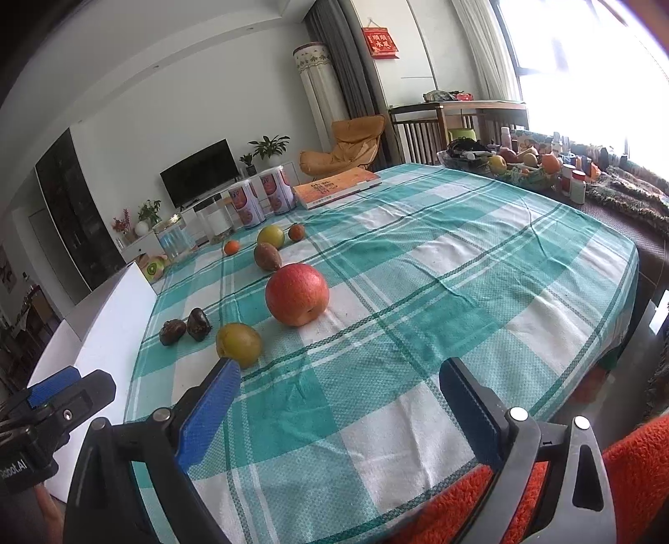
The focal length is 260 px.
> For the apple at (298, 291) and the book to be equally far from the camera by moving only the apple, should the apple go away from the camera or toward the camera?
[a] away from the camera [b] toward the camera
a
> First claim: the apple is closer to the camera than the book. Second claim: the book is closer to the camera than the apple. Which should be accepted, the first claim or the second claim?
[a] the first claim [b] the second claim
a
